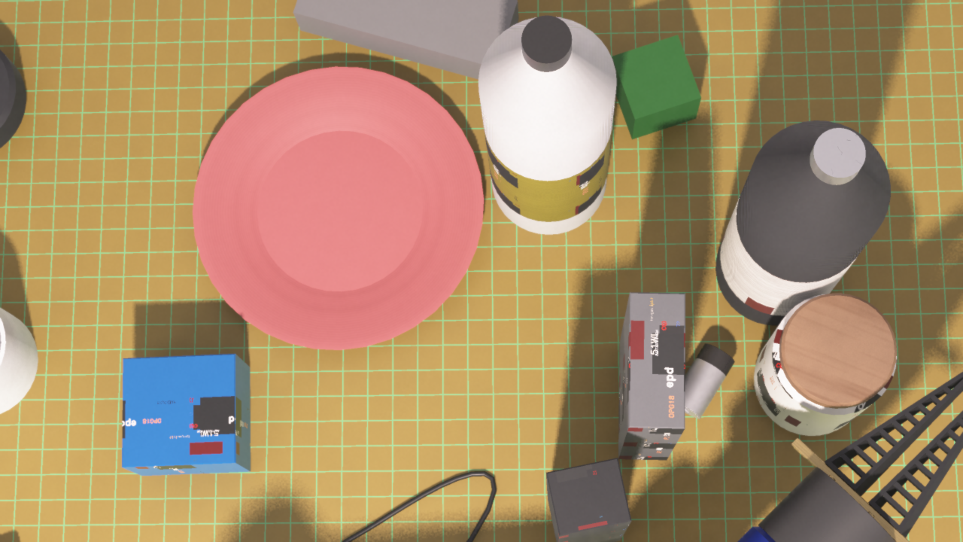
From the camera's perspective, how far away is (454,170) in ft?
4.334

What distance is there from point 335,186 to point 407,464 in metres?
0.220

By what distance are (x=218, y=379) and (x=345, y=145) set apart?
0.706 ft

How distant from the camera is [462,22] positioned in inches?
51.91

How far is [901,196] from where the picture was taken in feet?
4.316

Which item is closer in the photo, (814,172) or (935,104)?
(814,172)

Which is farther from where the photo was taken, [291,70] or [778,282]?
[291,70]

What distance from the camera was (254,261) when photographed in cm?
131.8

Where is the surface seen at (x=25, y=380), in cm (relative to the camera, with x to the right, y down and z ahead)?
(-34.1, 8.2, 129.6)

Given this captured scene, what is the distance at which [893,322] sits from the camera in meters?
1.295

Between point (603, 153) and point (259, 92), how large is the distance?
0.998ft

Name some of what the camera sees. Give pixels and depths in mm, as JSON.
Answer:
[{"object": "jar", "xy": [825, 363], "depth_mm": 1149}, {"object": "plate", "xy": [338, 208], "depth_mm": 1328}]

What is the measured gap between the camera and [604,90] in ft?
3.568

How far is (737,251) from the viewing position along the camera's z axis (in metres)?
1.179

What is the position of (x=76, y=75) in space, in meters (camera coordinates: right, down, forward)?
(-0.319, -0.154, 1.365)

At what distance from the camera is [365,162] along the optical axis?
1.335 m

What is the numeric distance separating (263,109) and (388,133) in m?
0.098
